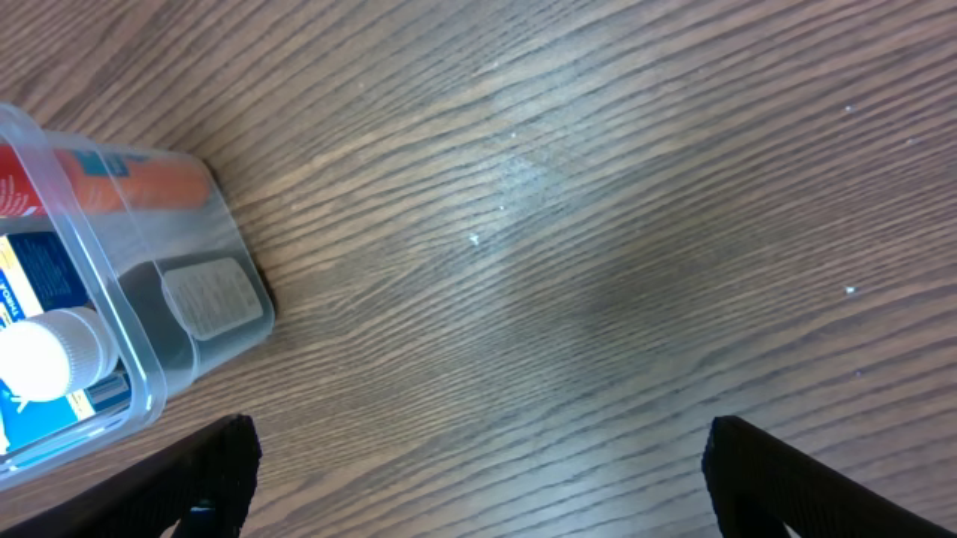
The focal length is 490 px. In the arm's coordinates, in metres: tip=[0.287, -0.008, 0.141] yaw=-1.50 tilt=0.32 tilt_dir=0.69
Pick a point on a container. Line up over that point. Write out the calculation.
Container: at (151, 247)
Where the gripper would land: (532, 286)
Gap right in the image: about -0.159 m
Gap up in the image: about 0.022 m
Image right, in the arm's axes = (cos(yaw), sin(yaw)) = (cos(-1.50), sin(-1.50)) = (0.071, -0.997)
Image up, in the arm's axes = (-sin(yaw), cos(yaw)) = (0.997, 0.071)
Move = gap right * image right + gap up * image up = -0.159 * (0.071, -0.997) + 0.022 * (0.997, 0.071) = (0.011, 0.160) m
Goal = tip + move = (0.287, -0.008) + (0.011, 0.160) = (0.298, 0.152) m
Distance to move = sqrt(0.011^2 + 0.160^2) = 0.160 m
Lined up to begin with (within 0.02 m)? 0.160 >= 0.02, so no
